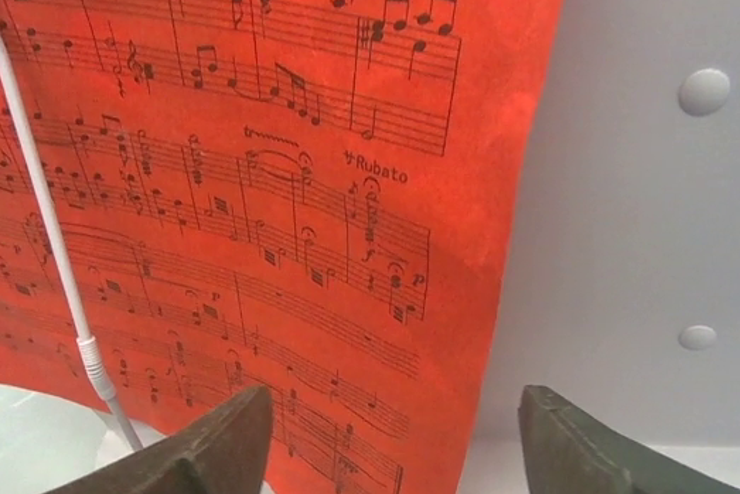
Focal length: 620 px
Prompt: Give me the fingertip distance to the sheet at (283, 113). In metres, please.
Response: About 0.066 metres

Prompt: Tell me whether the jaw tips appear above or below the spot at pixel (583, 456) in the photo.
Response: Above

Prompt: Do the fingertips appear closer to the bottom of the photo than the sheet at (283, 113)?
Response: Yes

